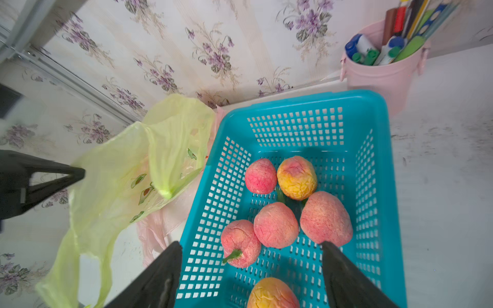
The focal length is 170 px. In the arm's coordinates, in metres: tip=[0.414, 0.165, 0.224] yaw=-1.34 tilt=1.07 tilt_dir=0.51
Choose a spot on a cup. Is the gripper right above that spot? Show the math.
Cup: at (381, 80)
Where the gripper would land: (313, 261)
Offset right in the image ≈ 0.143 m
Offset up in the image ≈ 0.206 m
Image right, in the arm's axes = (cos(yaw), sin(yaw)) = (cos(-1.34), sin(-1.34)) = (0.229, -0.973)
Image up, in the arm's axes = (-sin(yaw), cos(yaw)) = (0.973, 0.229)
Move = offset right · image right + offset up · image up = 0.143 · (0.229, -0.973) + 0.206 · (0.973, 0.229) = (0.233, -0.092) m
New position = tip + move = (0.414, 0.165) + (0.233, -0.092) = (0.647, 0.073) m
Distance to move = √(0.233² + (-0.092)²) = 0.251 m
Lined up (within 0.02 m)? 0.251 ≥ 0.02, so no
